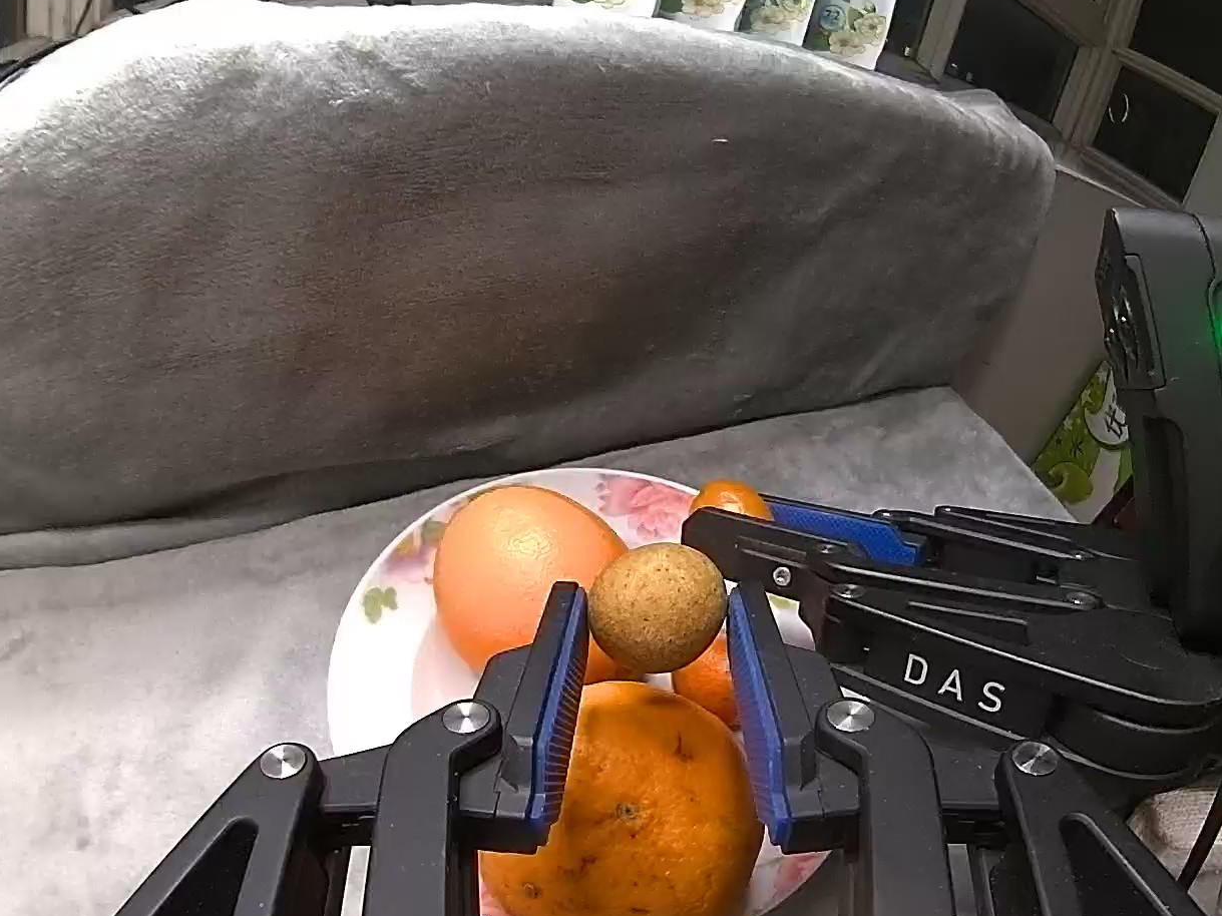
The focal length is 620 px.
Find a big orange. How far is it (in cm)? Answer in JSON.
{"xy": [510, 542], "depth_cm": 17.7}
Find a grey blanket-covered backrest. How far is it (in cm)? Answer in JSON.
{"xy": [227, 248], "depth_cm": 14.9}
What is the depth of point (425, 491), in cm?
26.3
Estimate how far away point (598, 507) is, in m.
0.246
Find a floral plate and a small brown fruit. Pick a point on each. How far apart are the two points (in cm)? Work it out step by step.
Floral plate: at (394, 663), depth ≈ 18.3 cm
Small brown fruit: at (656, 600), depth ≈ 11.2 cm
Difference in the image plane ≈ 9.8 cm
Depth difference = 18.3 − 11.2 = 7.1 cm
Total distance = √(difference in the image plane² + depth difference²) = √(9.8² + 7.1²) = 12.1 cm
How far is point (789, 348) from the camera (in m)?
0.318
